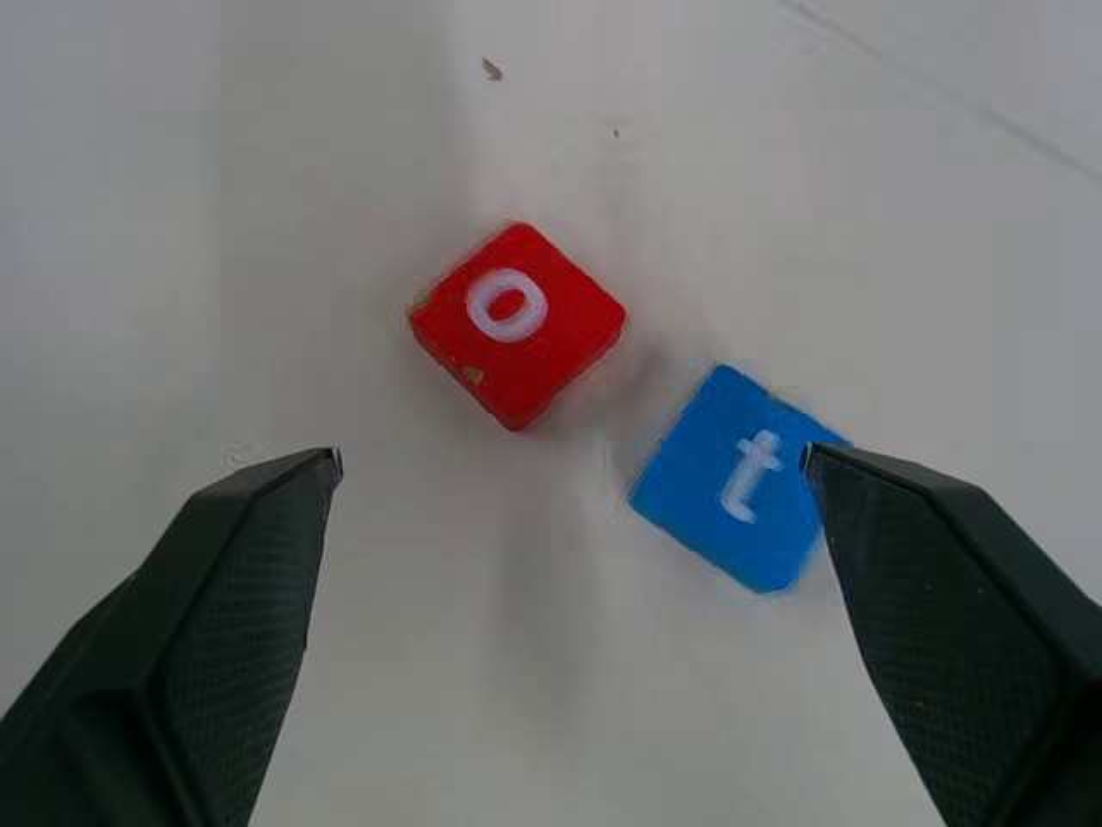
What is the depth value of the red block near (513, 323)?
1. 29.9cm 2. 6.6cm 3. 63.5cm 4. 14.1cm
4.
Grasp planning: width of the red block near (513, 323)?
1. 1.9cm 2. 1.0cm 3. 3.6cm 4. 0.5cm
3.
